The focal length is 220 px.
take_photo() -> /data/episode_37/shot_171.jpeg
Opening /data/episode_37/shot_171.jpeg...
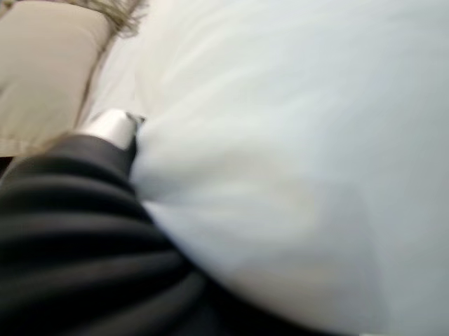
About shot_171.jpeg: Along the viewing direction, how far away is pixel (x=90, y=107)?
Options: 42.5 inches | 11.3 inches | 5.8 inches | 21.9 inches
21.9 inches
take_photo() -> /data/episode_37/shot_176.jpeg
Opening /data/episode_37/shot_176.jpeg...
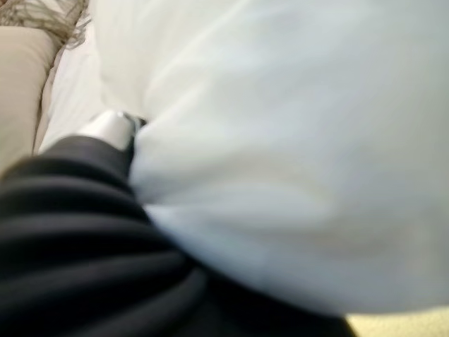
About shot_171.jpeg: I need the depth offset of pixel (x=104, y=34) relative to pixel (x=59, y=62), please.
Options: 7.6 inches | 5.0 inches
7.6 inches
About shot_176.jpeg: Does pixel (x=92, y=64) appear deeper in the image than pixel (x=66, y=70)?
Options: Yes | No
No
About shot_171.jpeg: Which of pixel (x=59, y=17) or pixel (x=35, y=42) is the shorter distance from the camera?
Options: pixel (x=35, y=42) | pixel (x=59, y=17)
pixel (x=35, y=42)
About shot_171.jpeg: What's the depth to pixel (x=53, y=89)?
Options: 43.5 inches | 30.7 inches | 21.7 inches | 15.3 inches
21.7 inches
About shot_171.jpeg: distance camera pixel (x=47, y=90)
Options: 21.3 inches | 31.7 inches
21.3 inches
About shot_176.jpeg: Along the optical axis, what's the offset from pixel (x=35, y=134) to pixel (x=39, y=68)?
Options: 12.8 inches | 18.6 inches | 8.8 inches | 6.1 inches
6.1 inches
